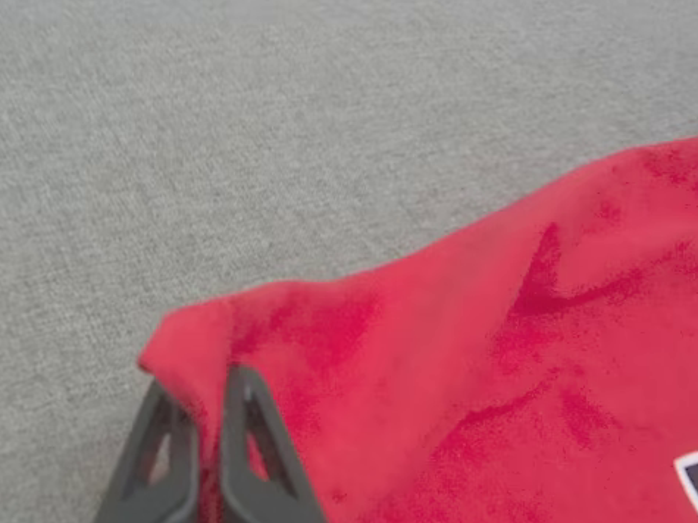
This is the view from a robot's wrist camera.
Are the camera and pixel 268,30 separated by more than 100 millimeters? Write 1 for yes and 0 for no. 1
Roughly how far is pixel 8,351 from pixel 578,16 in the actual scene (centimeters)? ~26.2 centimeters
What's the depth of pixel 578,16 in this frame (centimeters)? ~31.7 centimeters
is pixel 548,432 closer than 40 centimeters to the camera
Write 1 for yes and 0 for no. 1
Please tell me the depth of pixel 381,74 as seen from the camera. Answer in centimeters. ~25.5 centimeters
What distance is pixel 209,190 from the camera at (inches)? ~7.8 inches
